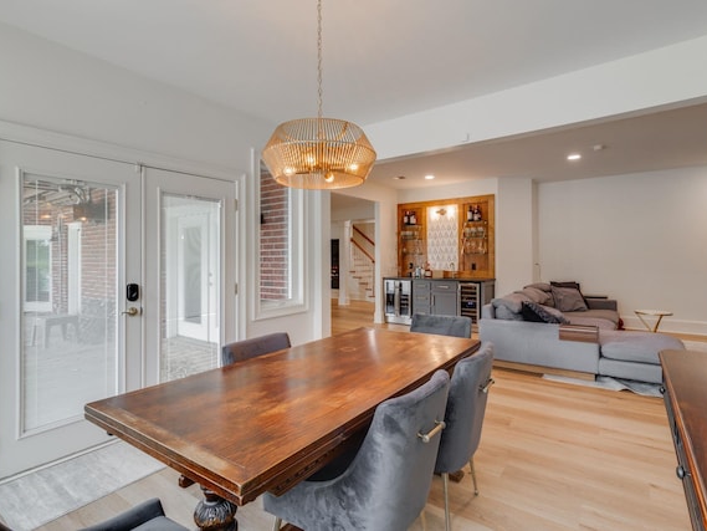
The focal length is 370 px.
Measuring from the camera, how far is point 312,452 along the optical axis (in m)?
1.10

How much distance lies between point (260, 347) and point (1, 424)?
1588 millimetres

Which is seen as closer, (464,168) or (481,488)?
(481,488)

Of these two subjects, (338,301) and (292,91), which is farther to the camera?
(338,301)

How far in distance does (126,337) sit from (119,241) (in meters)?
0.71

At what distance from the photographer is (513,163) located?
554 centimetres

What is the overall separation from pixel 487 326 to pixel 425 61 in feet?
9.82

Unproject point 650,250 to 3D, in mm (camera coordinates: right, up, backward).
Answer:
(5114, 255, -6129)

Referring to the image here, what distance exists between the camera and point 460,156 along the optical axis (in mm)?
5194

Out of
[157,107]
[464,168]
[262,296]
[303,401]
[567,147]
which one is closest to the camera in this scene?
[303,401]

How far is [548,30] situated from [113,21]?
2.67m

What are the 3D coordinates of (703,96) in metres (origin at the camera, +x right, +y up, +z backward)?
(2.34, 1.12, -2.36)

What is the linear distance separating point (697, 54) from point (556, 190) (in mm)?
4807

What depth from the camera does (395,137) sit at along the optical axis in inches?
148

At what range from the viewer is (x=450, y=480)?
2.14 metres

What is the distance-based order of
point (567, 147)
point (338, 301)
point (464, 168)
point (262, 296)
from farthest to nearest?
point (338, 301), point (464, 168), point (567, 147), point (262, 296)

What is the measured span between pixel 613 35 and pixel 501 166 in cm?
345

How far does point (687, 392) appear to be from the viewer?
1.12 m

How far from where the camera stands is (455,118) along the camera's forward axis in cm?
337

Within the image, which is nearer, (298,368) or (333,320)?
(298,368)

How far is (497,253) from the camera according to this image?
259 inches

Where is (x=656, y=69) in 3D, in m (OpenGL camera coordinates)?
(2.12, 1.37, -2.49)

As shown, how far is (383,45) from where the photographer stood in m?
2.45
